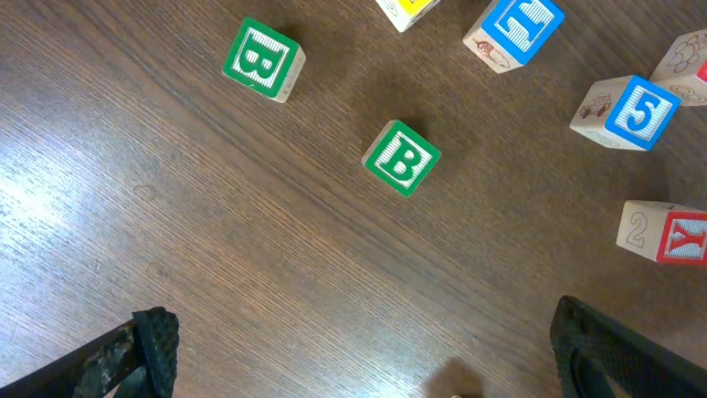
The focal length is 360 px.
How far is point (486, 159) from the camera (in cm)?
22.0
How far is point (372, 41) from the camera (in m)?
0.206
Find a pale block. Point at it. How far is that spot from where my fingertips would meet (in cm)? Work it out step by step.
Where the fingertips would meet: at (350, 326), depth: about 9.5 cm
Pale block: at (664, 227), depth: about 19.8 cm
Ahead = object depth - fingertip depth = 19.8 - 9.5 = 10.3 cm
Right of the fingertips: about 17.4 cm
Down from the fingertips: about -1.8 cm
Straight-line distance = sqrt(ahead^2 + right^2 + down^2) = sqrt(10.3^2 + 17.4^2 + (-1.8)^2) = 20.3 cm
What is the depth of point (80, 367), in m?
0.063
